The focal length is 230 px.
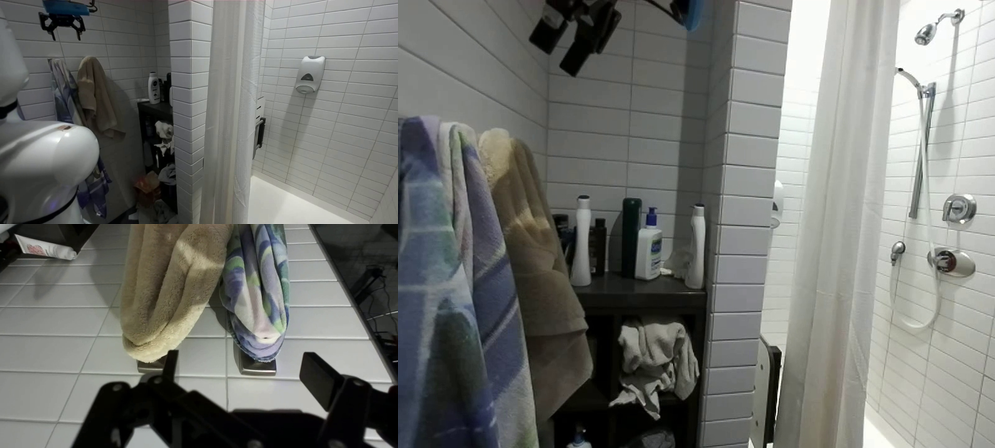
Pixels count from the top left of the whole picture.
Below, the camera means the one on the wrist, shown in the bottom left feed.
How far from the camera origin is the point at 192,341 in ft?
1.25

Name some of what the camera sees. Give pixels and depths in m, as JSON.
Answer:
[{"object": "hook", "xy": [258, 369], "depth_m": 0.324}]

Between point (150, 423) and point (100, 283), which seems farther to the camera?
point (100, 283)

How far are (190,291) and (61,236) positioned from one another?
0.43 meters

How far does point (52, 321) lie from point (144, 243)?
0.25 metres

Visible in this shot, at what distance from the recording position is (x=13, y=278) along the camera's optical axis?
0.53 metres

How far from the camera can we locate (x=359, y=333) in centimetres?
36.8

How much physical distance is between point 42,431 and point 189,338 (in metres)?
0.24

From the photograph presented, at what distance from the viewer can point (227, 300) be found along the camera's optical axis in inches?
13.34

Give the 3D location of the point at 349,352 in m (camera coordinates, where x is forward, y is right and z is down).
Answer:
(0.346, 0.229, 0.025)

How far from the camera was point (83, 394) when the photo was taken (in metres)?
0.33

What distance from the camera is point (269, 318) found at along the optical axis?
27.8 centimetres

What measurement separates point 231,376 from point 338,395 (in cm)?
23.9

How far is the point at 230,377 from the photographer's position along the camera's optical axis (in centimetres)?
33.4

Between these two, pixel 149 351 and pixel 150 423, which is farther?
pixel 149 351

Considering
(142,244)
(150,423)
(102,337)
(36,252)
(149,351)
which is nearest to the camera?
(150,423)

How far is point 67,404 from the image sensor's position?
1.070 ft

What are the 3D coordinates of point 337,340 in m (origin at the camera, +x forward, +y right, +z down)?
(0.361, 0.219, 0.008)
